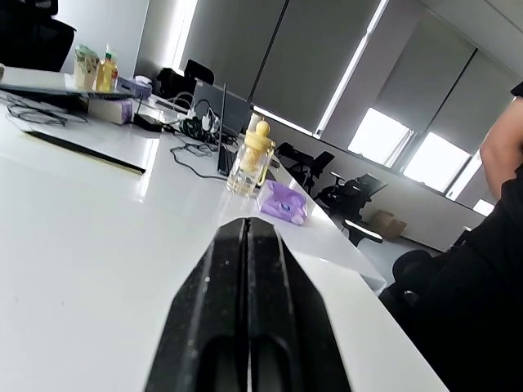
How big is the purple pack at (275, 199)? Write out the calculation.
True size ≈ 12.8 cm
Endpoints: (259, 193), (306, 211)
Size in pixels = √((306 - 259)² + (211 - 193)²) = 50 px
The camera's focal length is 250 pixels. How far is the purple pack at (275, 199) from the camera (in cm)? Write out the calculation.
Depth = focal length · true size / size in pixels = 250 · 12.8 / 50 = 64.0 cm
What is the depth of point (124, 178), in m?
0.468
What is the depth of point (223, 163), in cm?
80.7
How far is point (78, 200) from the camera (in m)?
0.346
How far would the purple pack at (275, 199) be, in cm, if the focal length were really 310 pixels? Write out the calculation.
Depth = focal length · true size / size in pixels = 310 · 12.8 / 50 = 79.4 cm
